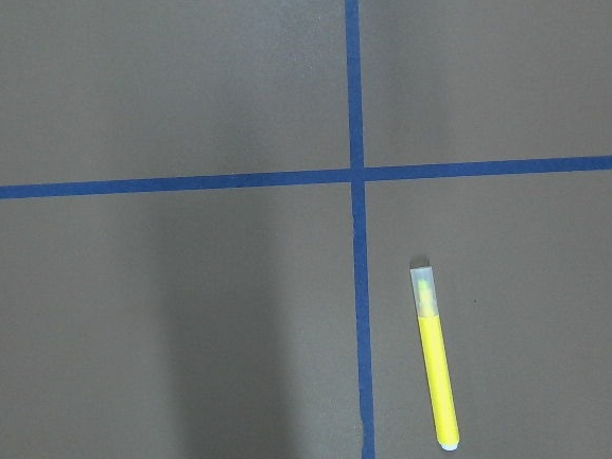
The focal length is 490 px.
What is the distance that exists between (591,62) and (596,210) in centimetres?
10.9

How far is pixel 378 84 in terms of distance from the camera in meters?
0.367

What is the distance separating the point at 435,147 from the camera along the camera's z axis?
1.197ft

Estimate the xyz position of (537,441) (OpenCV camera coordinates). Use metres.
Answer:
(0.172, 0.158, 0.362)

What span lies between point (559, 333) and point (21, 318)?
0.411 metres

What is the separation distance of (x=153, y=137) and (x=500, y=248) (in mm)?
274

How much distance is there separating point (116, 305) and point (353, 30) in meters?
0.277

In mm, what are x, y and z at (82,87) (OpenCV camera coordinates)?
(-173, -110, 378)

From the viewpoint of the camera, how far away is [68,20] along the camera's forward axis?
37.8cm

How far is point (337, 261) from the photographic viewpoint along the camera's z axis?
0.368 meters

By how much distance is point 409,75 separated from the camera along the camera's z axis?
366mm

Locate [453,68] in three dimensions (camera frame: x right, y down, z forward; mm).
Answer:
(109, -119, 364)

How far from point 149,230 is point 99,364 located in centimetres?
11.1

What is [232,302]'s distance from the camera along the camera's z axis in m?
0.373

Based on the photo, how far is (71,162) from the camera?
0.379m

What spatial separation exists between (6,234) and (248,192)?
0.194 meters

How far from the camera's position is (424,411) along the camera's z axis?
366 mm

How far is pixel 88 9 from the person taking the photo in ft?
1.238
